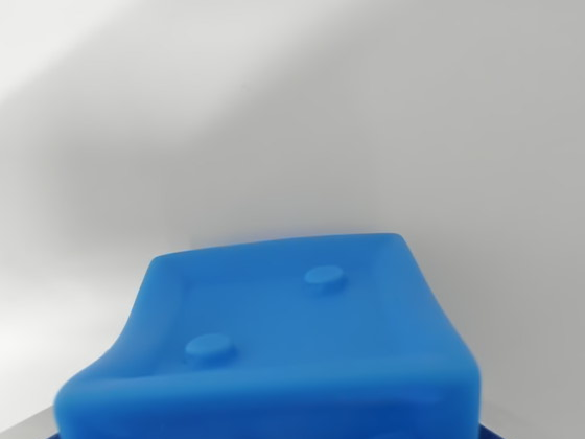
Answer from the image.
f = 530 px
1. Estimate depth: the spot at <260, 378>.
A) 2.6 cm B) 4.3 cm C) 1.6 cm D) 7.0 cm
D) 7.0 cm
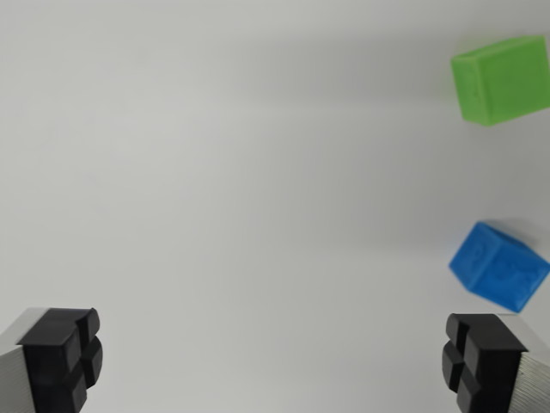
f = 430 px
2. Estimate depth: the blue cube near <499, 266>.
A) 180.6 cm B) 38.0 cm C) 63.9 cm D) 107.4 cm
B) 38.0 cm
